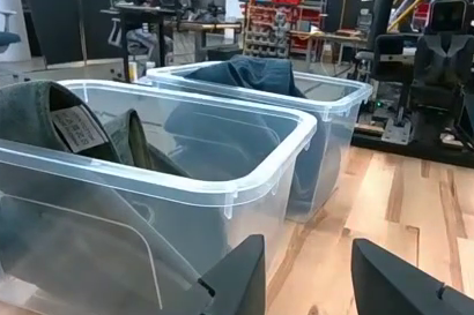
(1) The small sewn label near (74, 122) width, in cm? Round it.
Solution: 2 cm
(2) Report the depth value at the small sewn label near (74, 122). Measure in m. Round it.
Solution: 0.24 m
